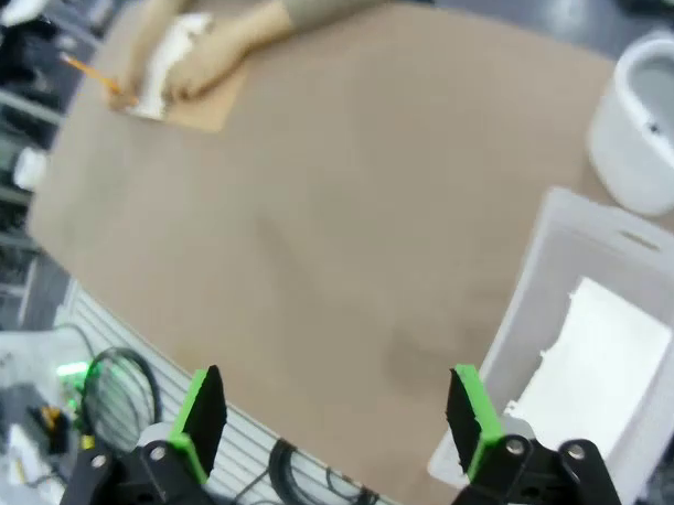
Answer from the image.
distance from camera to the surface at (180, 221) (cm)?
55.4 cm from the camera.

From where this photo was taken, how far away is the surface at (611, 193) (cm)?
36.5 cm or so.

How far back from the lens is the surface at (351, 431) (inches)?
I'd estimate 16.8 in.

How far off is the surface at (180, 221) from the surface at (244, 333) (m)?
My estimate is 0.196 m.

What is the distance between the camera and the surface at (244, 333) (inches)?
Its depth is about 19.3 in.

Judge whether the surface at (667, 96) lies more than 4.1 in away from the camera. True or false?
True

